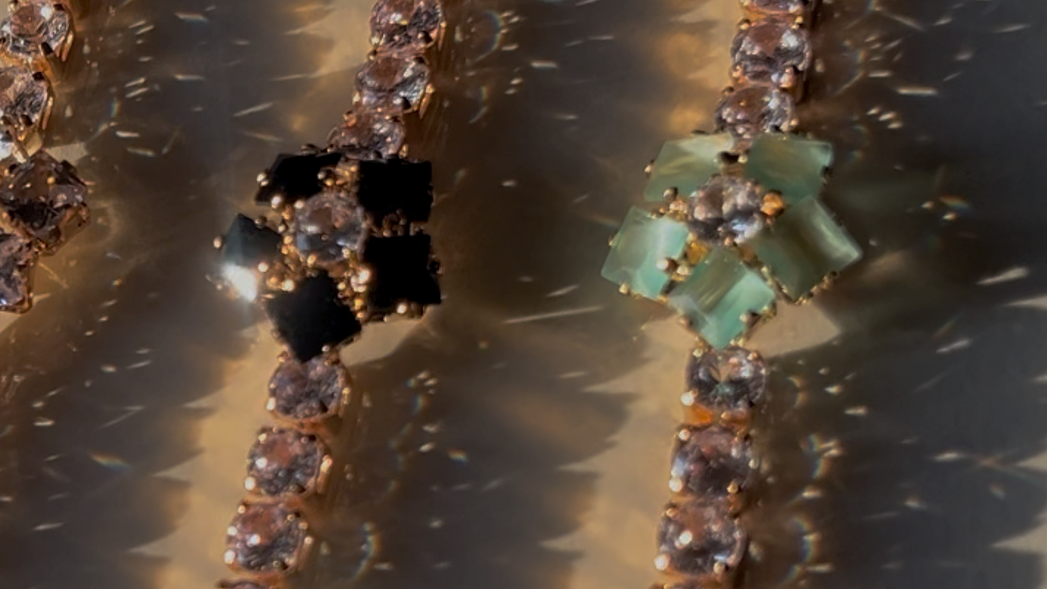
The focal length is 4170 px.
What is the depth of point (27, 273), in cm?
20.9
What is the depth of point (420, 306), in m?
0.201
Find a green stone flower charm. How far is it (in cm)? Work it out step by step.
Pixel: (732, 229)
Opposite edges: (605, 275), (821, 200)
Span in pixels = √((821 − 605)² + (275 − 200)²) = 229 px
True span ≈ 1.1 cm
Depth = focal length × true span / span in pixels = 4170 × 1.1 / 229 = 20.0 cm
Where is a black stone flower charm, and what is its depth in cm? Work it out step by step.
Pixel: (331, 244)
Opposite edges: (222, 285), (428, 204)
Span in pixels = √((428 − 222)² + (285 − 204)²) = 221 px
True span ≈ 1.1 cm
Depth = focal length × true span / span in pixels = 4170 × 1.1 / 221 = 20.8 cm
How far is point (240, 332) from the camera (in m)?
0.208
